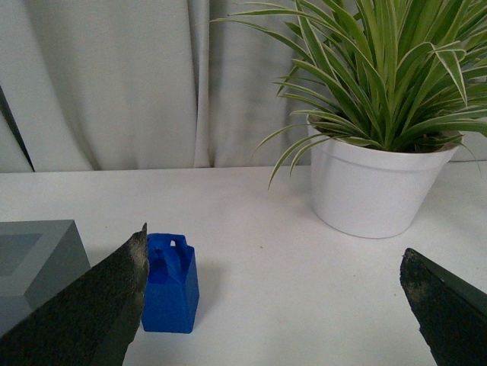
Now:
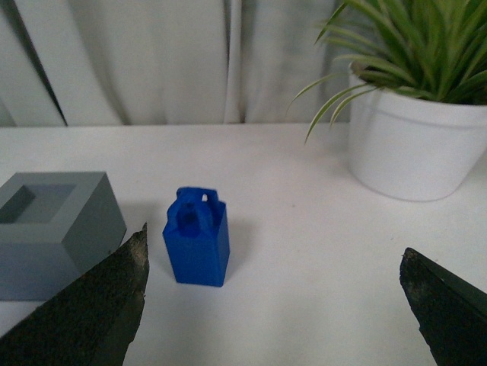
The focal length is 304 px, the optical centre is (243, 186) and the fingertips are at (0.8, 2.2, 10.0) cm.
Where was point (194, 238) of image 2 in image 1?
[162, 284]
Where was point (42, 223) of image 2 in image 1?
[4, 275]
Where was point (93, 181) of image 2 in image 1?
[61, 230]
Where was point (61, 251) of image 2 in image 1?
[23, 304]
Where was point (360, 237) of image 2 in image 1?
[325, 275]
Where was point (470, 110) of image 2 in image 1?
[412, 157]
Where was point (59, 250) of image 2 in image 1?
[21, 303]
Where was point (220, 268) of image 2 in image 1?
[189, 314]
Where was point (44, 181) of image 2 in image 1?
[7, 231]
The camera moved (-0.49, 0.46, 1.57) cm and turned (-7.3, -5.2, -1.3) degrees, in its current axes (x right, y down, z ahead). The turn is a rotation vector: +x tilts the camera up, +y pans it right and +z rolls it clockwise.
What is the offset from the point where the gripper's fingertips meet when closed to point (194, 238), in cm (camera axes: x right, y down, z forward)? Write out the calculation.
Same point in image 1: (162, 284)
Lens distortion: small
Without the rotation = (162, 284) rotated by (7.3, 5.2, 1.3) degrees = (191, 240)
Shift in x = 191 - 194 = -3 px, too small to triangulate
Depth ≈ 24.6 cm
Right of the camera = (x - centre x) * depth / focal length = (194 - 243) * 24.6 / 304 = -4.0 cm
Down from the camera = (y - centre y) * depth / focal length = (238 - 186) * 24.6 / 304 = 4.2 cm
From the fingertips = (right, down, depth) - fingertips = (-4.0, 4.2, 24.6) - (0.8, 2.2, 10.0) = (-4.8, 2.0, 14.6) cm
Between the fingers? no
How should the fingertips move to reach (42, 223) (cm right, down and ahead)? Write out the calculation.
Same point in image 1: (4, 275)
Lens distortion: small
Without the rotation = (4, 275) rotated by (7.3, 5.2, 1.3) degrees = (50, 225)
Shift in x = 50 - 42 = 8 px, too small to triangulate
Depth ≈ 25.2 cm
Right of the camera ≈ -16.9 cm
Down from the camera ≈ 3.0 cm
From the fingertips = (right, down, depth) - fingertips = (-16.9, 3.0, 25.2) - (0.8, 2.2, 10.0) = (-17.7, 0.8, 15.2) cm
Between the fingers? no
